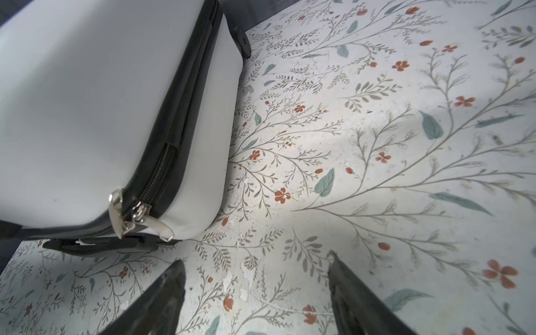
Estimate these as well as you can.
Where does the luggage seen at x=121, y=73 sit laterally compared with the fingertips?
Left 10.4cm.

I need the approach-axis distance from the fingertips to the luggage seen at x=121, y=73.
9.9cm.

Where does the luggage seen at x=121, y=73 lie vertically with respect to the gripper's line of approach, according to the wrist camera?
Up 8.0cm.

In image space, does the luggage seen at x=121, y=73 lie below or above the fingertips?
Above.

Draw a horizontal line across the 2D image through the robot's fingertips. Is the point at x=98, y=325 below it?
Yes.

